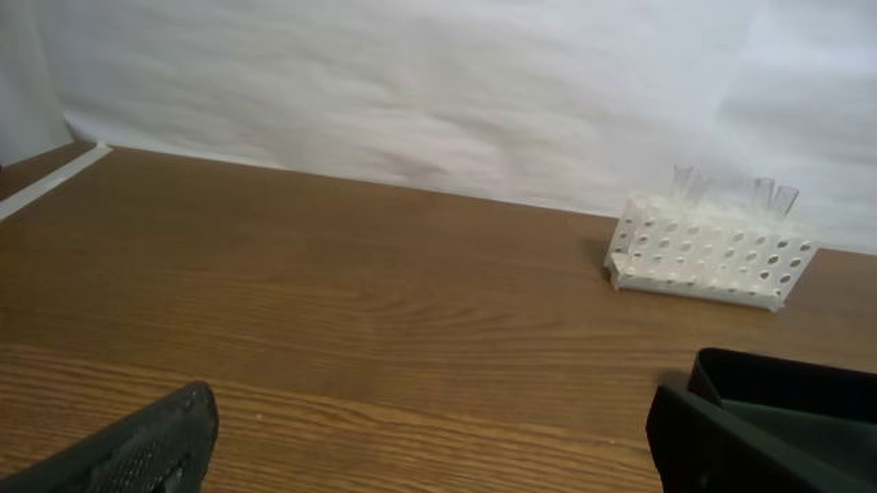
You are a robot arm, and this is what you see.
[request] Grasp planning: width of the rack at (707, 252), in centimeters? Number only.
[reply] 9.3
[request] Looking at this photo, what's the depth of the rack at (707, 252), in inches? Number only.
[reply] 17.3
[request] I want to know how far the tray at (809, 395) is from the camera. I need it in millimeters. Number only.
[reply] 334
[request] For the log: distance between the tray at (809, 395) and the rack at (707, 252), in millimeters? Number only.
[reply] 151
